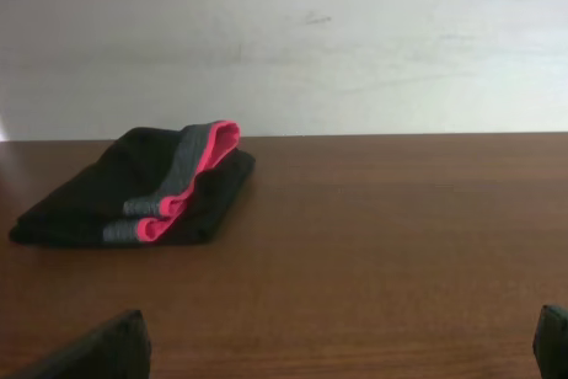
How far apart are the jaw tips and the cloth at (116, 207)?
approximately 37.8 cm
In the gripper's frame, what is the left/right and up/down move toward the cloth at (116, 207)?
left: 22.9 cm and down: 12.0 cm
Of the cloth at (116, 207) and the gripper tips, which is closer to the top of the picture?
the cloth at (116, 207)
